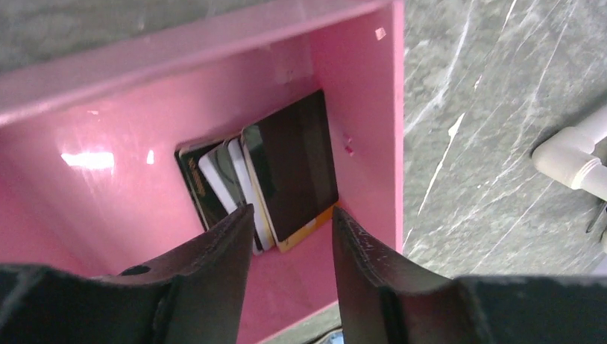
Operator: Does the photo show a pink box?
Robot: yes
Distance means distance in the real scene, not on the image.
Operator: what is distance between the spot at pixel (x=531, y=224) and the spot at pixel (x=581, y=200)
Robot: 0.097m
